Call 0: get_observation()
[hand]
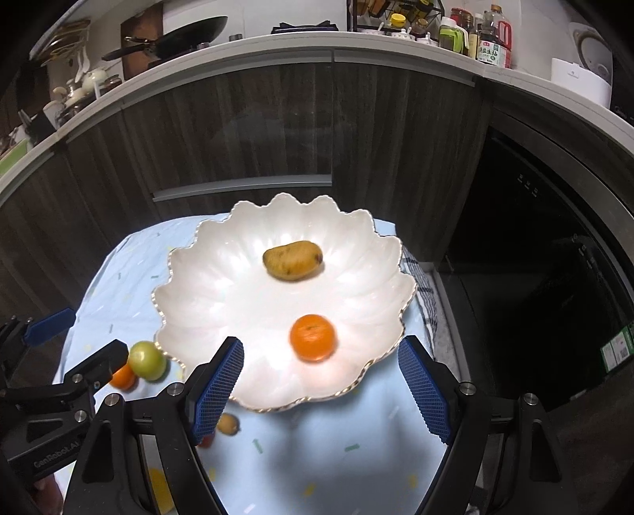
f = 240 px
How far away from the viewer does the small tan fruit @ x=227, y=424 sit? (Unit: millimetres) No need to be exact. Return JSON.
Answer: {"answer_mm": 188}
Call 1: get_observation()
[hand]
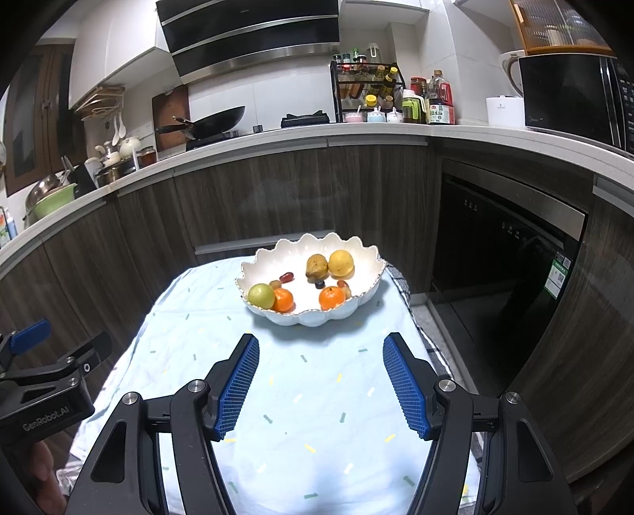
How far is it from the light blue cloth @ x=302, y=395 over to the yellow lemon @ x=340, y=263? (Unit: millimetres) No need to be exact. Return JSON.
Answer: {"answer_mm": 278}
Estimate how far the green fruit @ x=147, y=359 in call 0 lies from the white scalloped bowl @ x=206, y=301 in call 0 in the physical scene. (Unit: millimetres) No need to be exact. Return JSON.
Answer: {"answer_mm": 107}
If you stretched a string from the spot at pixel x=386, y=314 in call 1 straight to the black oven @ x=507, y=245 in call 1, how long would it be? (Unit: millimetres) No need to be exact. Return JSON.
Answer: {"answer_mm": 363}
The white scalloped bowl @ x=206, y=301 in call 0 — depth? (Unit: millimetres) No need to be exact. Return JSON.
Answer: {"answer_mm": 282}
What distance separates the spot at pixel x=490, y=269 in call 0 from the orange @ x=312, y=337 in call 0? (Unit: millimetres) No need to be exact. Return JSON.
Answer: {"answer_mm": 538}
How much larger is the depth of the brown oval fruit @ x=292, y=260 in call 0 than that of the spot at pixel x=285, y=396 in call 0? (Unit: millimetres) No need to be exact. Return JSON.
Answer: {"answer_mm": 93}
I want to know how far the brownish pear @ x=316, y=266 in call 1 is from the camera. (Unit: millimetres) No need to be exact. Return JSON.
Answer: {"answer_mm": 509}
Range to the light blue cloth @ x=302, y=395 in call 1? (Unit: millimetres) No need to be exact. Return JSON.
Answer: {"answer_mm": 297}
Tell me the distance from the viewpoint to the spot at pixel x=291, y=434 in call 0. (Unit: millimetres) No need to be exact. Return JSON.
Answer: {"answer_mm": 195}
